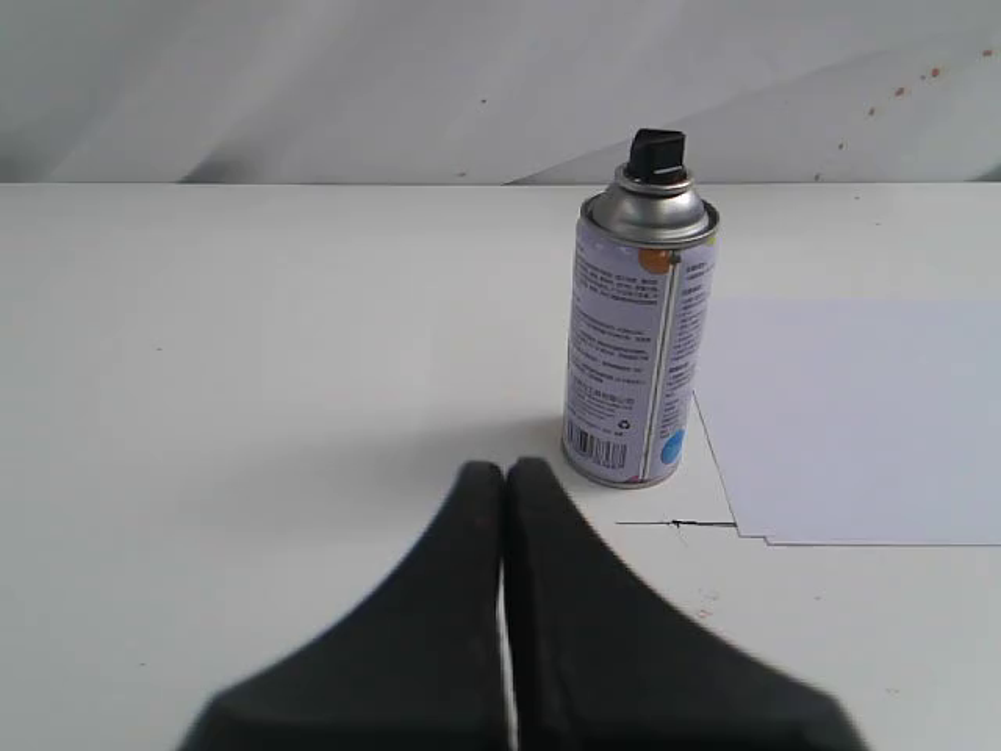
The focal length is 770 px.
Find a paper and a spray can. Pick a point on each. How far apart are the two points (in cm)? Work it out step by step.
Paper: at (862, 418), depth ~ 41.6 cm
Spray can: at (638, 338), depth ~ 32.1 cm
Offset across the image ~ 14.3 cm
Depth offset = 41.6 - 32.1 = 9.5 cm
Distance = sqrt(offset across the image**2 + depth offset**2) = sqrt(14.3**2 + 9.5**2) = 17.2 cm
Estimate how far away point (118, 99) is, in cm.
64.5
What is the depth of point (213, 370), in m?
0.45
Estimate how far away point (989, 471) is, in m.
0.38
